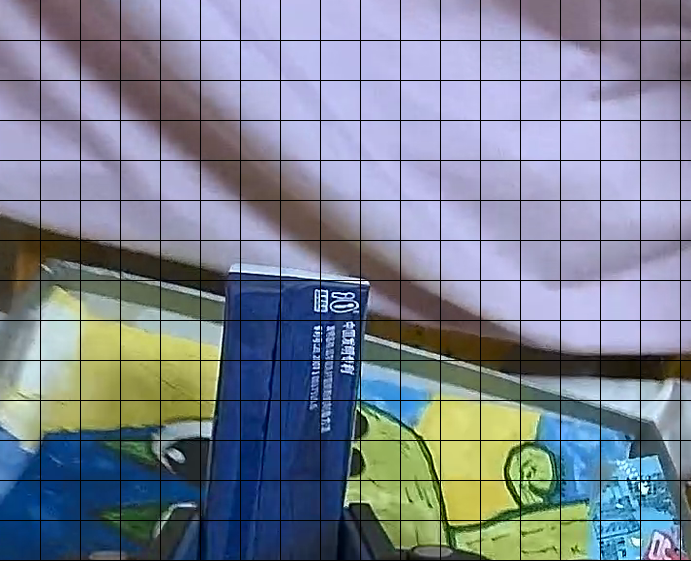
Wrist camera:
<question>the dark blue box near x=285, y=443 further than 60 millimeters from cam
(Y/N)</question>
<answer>Y</answer>
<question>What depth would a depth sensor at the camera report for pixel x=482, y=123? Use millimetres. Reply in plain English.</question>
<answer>The distance from the camera to pixel x=482, y=123 is 377 millimeters.</answer>
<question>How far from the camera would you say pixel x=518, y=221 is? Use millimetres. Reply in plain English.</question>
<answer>Along the camera's viewing axis, pixel x=518, y=221 is 393 millimeters out.</answer>
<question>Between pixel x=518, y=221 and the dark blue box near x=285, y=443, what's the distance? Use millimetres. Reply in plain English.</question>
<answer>Measured in 3D, the distance from pixel x=518, y=221 to the dark blue box near x=285, y=443 is 283 millimeters.</answer>
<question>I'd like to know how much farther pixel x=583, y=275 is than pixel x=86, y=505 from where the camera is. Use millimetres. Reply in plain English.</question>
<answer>Pixel x=583, y=275 is farther from the camera than pixel x=86, y=505 by 151 millimeters.</answer>
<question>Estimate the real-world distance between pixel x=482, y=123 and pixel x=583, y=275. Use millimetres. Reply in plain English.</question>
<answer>As the crow flies, pixel x=482, y=123 to pixel x=583, y=275 is 117 millimeters.</answer>
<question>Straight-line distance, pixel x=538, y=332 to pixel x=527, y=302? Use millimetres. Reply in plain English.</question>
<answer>Measured point to point, pixel x=538, y=332 and pixel x=527, y=302 are 22 millimeters apart.</answer>
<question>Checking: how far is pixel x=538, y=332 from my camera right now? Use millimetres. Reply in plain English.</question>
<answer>The depth of pixel x=538, y=332 is 415 millimeters.</answer>
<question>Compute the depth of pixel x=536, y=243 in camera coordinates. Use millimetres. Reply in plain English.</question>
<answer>The depth of pixel x=536, y=243 is 402 millimeters.</answer>
